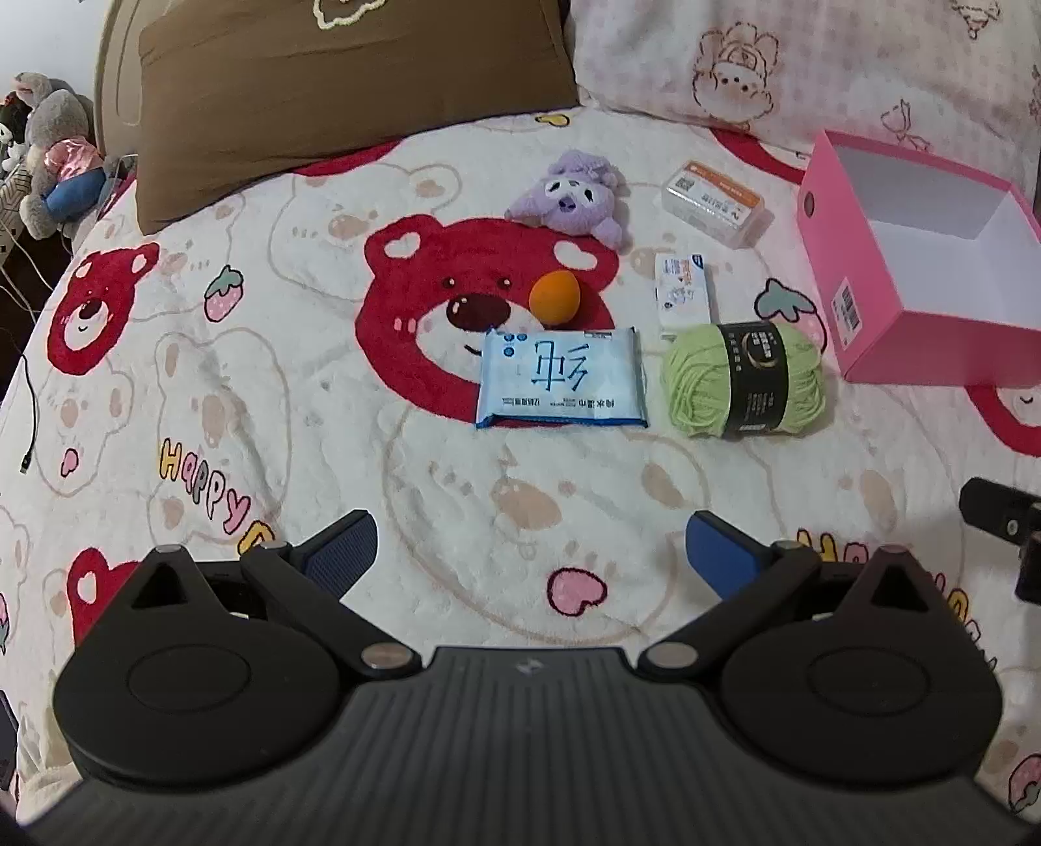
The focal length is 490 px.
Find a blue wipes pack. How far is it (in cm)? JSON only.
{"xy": [544, 377], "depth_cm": 35.5}
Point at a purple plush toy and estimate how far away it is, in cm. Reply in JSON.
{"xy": [572, 201], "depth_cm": 40.9}
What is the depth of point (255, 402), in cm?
38.8
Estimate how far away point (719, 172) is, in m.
0.411
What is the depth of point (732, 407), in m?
0.296
